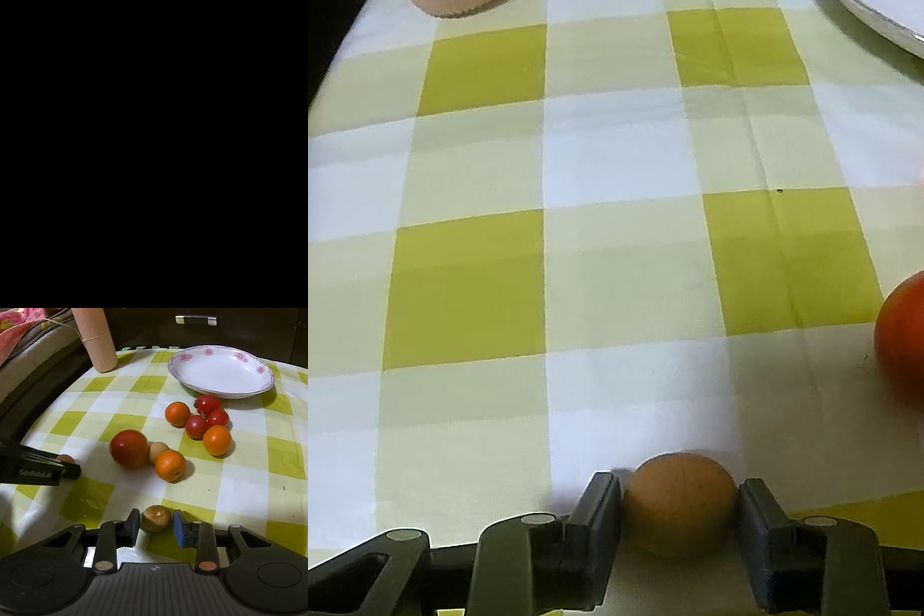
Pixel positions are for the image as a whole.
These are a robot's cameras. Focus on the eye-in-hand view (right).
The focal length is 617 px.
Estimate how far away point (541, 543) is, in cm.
10.7
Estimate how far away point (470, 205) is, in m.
0.21
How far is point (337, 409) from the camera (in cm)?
17.4
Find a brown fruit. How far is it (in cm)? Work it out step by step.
Pixel: (678, 515)
Endpoints: (680, 452), (680, 557)
Apparent span = 557 - 452 = 105 px
Actual span ≈ 2.6 cm
Distance = focal length * actual span / apparent span = 617 * 2.6 / 105 = 15.3 cm
